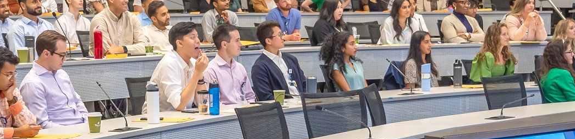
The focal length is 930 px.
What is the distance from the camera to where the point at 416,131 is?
4.40m

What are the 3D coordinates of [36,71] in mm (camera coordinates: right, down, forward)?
(-1367, 13, 4942)

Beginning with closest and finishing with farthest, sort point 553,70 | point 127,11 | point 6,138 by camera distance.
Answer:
1. point 6,138
2. point 553,70
3. point 127,11

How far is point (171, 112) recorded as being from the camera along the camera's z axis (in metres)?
5.23

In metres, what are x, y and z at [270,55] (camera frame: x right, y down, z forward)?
(-0.12, -0.09, 6.19)

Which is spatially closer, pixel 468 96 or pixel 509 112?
pixel 509 112

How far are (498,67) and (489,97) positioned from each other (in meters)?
1.57

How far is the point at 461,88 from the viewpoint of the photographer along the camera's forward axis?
269 inches

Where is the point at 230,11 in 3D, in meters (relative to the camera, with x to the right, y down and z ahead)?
(-0.64, -0.64, 10.27)

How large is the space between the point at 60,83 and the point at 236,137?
1.04m

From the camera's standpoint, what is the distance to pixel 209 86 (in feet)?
17.2

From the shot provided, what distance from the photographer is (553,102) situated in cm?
631

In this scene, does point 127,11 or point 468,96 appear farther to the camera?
point 127,11

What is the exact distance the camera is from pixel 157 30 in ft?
26.7

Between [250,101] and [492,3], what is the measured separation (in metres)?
7.82

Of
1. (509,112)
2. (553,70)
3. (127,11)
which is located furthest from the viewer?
(127,11)

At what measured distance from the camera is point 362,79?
6817mm

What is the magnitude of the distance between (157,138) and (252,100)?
1.54 m

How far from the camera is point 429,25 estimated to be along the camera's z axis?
37.6 feet

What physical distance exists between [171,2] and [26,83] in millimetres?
7920

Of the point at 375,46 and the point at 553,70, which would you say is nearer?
the point at 553,70

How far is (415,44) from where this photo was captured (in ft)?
23.6

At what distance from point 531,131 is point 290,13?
5689mm
